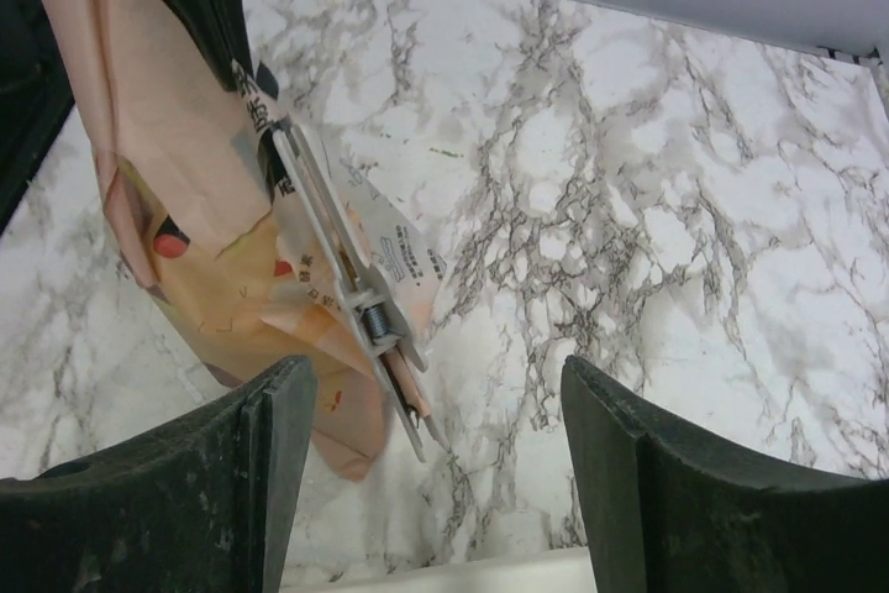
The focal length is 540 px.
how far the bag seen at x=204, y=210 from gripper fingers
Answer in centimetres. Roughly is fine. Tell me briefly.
I'd put it at 14 cm.

